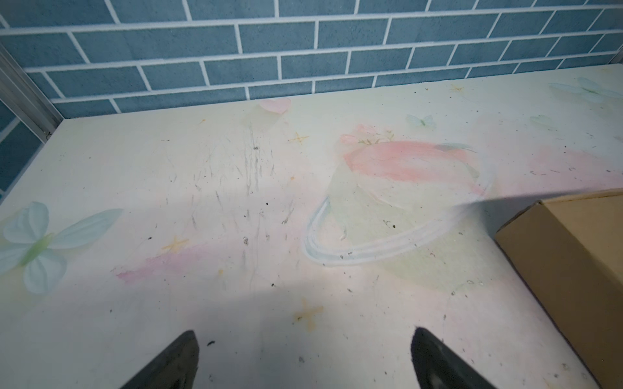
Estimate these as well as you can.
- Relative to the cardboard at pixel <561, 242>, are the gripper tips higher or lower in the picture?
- lower
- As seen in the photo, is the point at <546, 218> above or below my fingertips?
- above
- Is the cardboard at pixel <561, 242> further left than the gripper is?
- no
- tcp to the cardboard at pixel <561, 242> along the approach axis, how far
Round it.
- 7 cm
